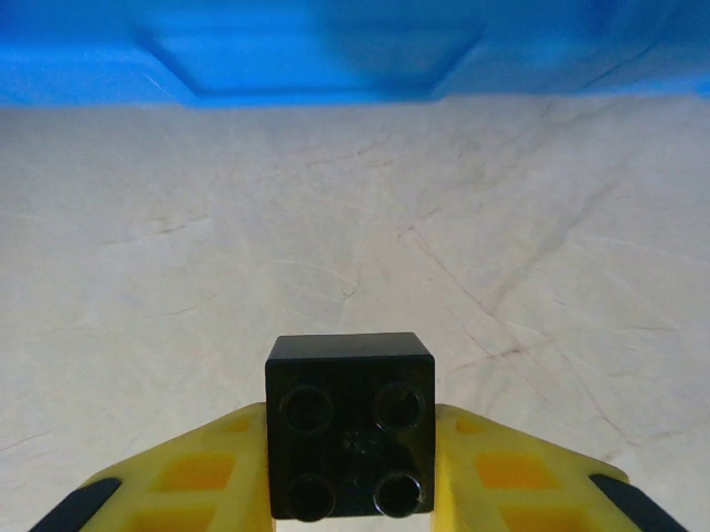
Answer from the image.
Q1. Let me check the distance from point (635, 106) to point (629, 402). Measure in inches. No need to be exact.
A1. roughly 4 inches

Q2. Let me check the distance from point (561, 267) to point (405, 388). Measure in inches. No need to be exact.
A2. roughly 4 inches

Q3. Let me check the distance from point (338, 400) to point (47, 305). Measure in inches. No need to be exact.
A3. roughly 5 inches

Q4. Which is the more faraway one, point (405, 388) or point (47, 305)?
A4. point (47, 305)

